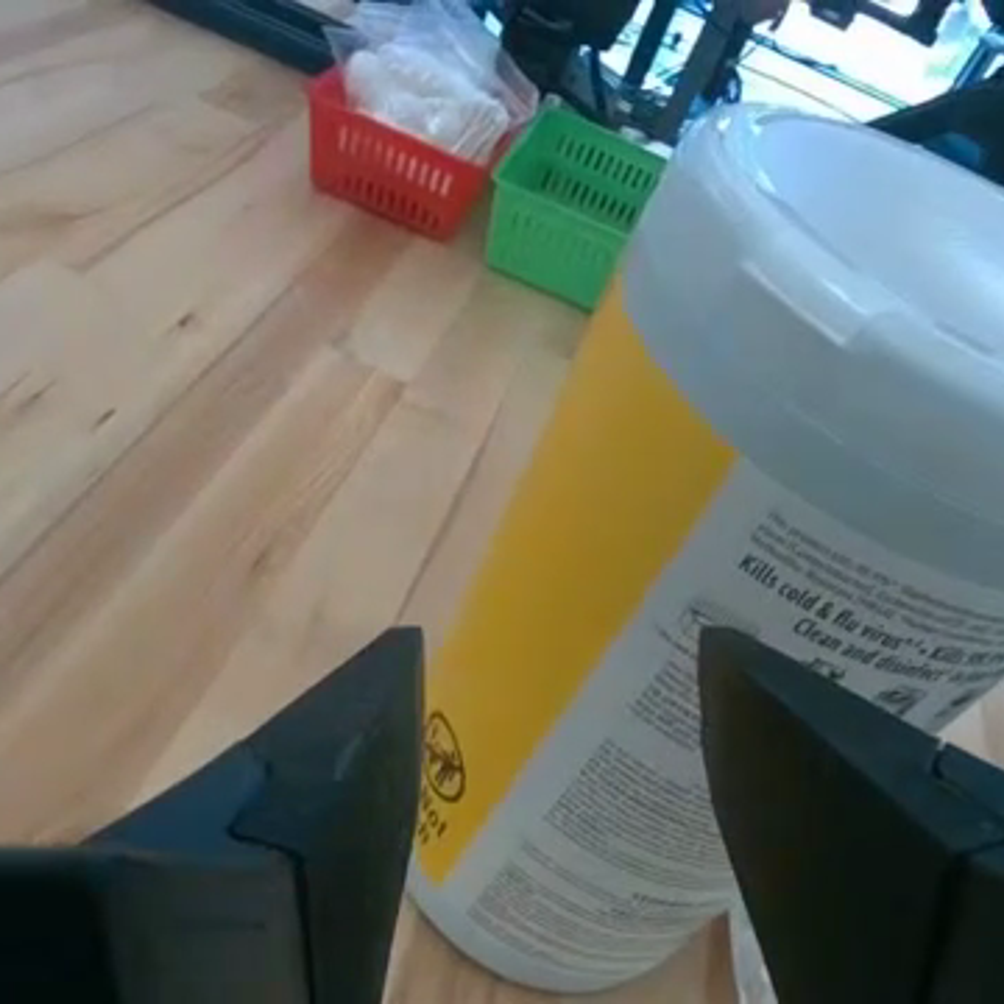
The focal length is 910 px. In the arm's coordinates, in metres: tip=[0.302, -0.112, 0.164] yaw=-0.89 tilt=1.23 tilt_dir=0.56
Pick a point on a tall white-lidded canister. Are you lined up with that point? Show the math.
Tall white-lidded canister: pixel (821, 478)
Spot straight below the gripper: below the picture
Offset right in the picture ≈ 0.036 m
Offset up in the picture ≈ 0.035 m
Picture right, in the arm's axes = (cos(yaw), sin(yaw)) = (cos(-0.89), sin(-0.89)) = (0.629, -0.777)
Picture up, in the arm's axes = (-sin(yaw), cos(yaw)) = (0.777, 0.629)
Move = offset right × picture right + offset up × picture up = 0.036 × (0.629, -0.777) + 0.035 × (0.777, 0.629) = (0.050, -0.006) m
Goal = tip + move = (0.302, -0.112) + (0.050, -0.006) = (0.352, -0.118) m
Length of the move = √(0.050² + (-0.006)²) = 0.050 m
Lined up (within 0.02 m)? 0.050 ≥ 0.02, so no
